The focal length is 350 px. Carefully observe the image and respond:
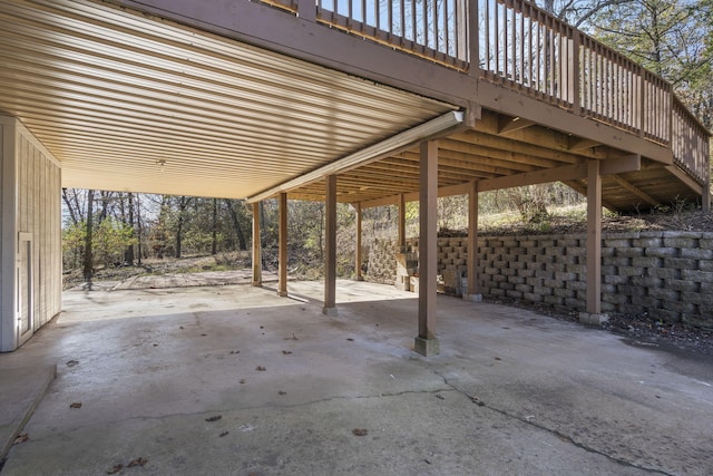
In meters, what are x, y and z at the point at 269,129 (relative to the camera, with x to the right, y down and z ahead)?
(-1.01, -1.25, 4.06)

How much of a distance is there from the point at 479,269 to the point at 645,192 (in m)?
3.46

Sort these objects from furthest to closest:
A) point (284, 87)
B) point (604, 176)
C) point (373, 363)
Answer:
point (604, 176) > point (373, 363) > point (284, 87)

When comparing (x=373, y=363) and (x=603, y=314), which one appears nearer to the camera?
(x=373, y=363)

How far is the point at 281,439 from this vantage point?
2.22 m

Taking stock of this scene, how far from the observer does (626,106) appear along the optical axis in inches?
200

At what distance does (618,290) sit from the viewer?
566 cm

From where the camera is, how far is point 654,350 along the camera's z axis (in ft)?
13.6

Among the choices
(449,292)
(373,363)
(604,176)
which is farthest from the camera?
(449,292)

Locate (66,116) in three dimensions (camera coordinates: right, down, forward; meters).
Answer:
(-3.00, -1.26, 3.62)

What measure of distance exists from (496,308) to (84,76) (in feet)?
22.3

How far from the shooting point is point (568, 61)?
434 cm

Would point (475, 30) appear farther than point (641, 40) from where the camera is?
No

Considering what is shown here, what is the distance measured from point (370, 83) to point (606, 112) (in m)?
3.80

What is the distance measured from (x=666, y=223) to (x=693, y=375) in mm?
3618

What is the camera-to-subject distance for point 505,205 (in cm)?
1190

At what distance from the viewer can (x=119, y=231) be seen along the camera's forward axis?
42.6 feet

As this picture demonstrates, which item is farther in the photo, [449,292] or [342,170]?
[449,292]

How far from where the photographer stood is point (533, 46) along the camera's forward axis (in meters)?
4.21

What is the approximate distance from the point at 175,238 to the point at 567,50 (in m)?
18.5

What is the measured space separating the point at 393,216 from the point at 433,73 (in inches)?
519

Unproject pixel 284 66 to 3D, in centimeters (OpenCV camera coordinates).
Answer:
(-54, -129, 262)

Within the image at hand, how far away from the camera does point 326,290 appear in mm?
6137
